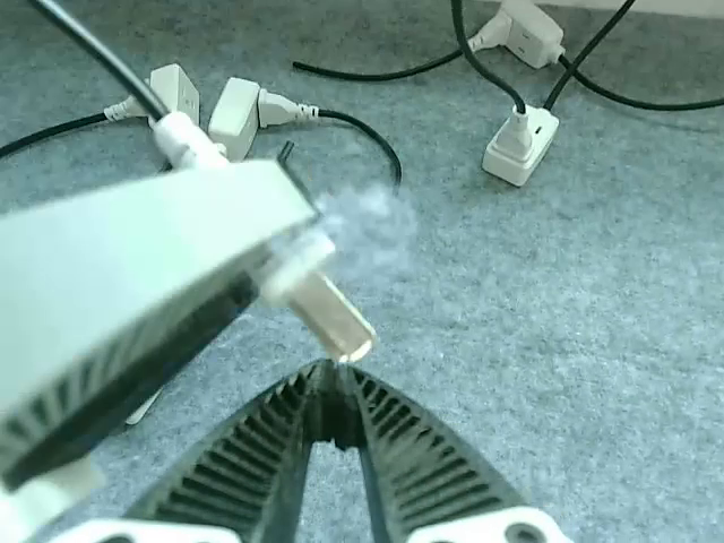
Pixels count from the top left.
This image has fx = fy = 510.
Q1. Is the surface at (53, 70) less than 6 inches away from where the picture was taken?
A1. nope

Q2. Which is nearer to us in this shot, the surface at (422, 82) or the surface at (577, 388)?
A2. the surface at (577, 388)

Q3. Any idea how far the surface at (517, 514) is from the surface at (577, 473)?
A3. 7.1 inches

